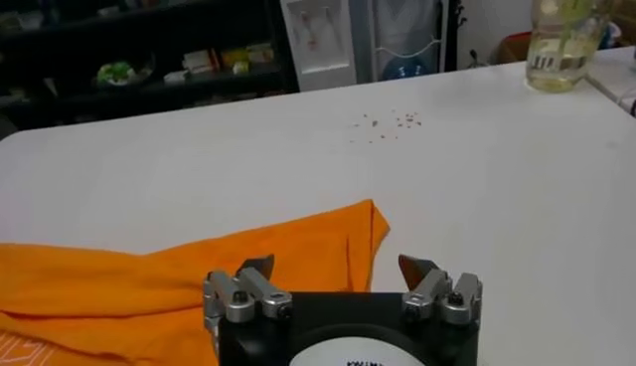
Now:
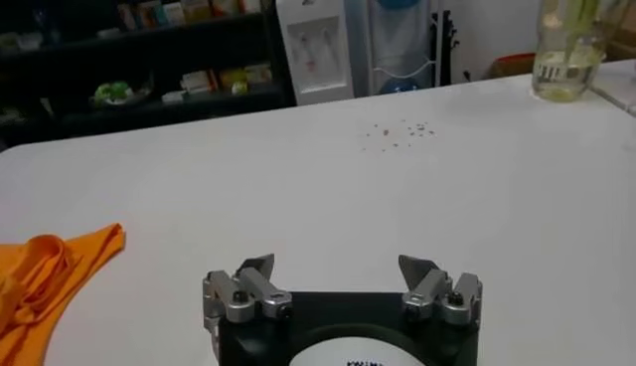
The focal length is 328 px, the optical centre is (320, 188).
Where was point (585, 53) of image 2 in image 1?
[581, 41]
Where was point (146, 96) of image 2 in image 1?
[148, 77]
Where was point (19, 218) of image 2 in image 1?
[21, 206]
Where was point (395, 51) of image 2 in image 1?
[399, 29]
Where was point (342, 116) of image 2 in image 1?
[334, 105]
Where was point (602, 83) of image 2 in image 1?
[597, 72]
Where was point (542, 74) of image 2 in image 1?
[534, 64]
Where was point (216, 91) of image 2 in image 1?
[217, 72]
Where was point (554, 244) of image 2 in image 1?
[527, 241]
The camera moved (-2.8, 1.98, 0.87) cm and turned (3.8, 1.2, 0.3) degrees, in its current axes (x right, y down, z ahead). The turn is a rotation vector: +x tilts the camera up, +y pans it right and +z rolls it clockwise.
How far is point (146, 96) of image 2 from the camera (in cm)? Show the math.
Match in image 1: (148, 77)
Lens distortion: small
Without the rotation = (148, 77) rotated by (-3.8, -1.2, -0.3) degrees = (142, 101)
Disparity in y = 101 - 96 = 5 px, too small to triangulate
Estimated depth: about 191.8 cm
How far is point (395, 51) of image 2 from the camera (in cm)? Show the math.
Match in image 1: (399, 29)
Lens distortion: small
Without the rotation = (399, 29) rotated by (-3.8, -1.2, -0.3) degrees = (389, 55)
Disparity in x = 389 - 395 = -6 px, too small to triangulate
Estimated depth: about 187.6 cm
